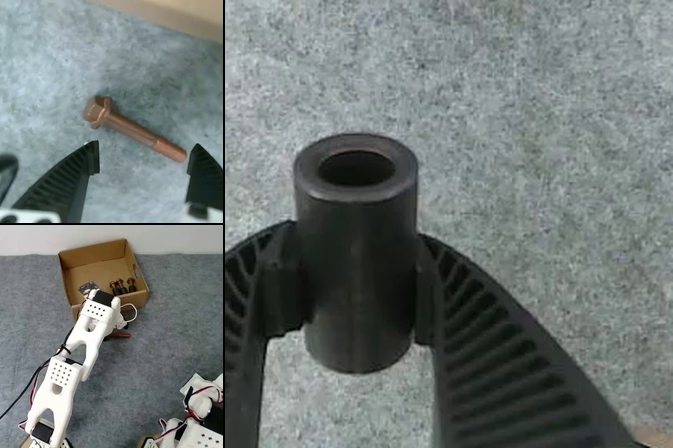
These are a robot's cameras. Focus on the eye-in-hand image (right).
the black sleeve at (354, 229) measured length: 4 cm.
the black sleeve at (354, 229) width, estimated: 2 cm.
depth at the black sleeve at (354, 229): 11 cm.
